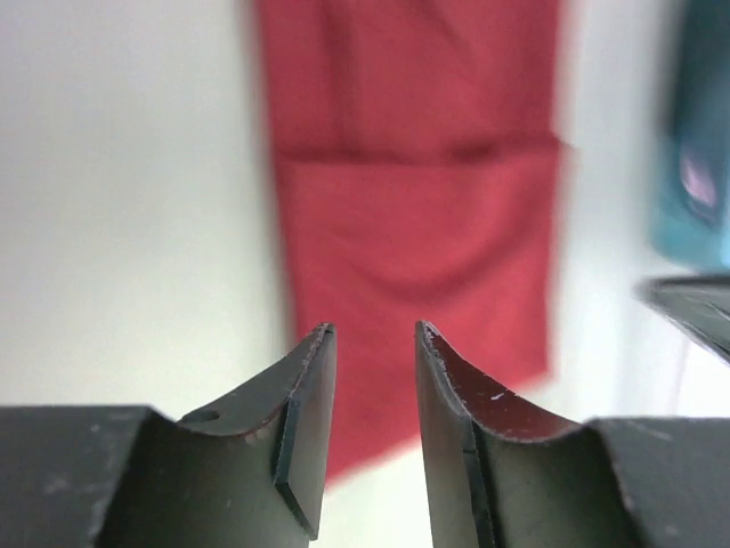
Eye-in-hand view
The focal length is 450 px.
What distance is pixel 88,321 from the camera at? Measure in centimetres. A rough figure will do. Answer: Approx. 21 centimetres
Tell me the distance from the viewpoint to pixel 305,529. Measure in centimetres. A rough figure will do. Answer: Approx. 9 centimetres
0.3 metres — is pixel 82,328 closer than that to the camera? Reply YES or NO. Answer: YES
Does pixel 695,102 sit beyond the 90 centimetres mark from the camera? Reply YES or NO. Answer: NO
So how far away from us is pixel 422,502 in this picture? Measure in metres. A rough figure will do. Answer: Approx. 0.37 metres
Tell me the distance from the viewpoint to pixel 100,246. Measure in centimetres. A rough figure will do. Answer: Approx. 20 centimetres
